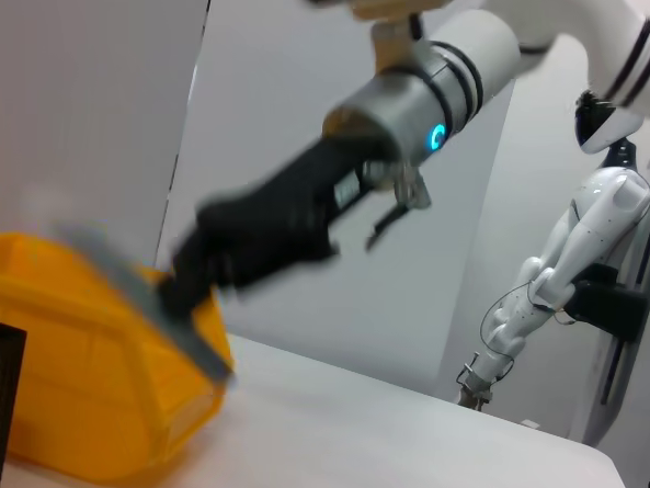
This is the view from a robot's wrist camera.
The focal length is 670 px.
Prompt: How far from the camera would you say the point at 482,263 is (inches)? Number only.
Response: 99.9

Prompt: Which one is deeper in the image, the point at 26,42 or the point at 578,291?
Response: point at 578,291

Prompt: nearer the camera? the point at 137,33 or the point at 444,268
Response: point at 137,33

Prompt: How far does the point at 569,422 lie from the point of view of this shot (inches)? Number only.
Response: 100.3

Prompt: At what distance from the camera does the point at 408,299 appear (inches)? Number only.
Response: 33.8

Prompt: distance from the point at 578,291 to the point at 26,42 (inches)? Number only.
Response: 68.1

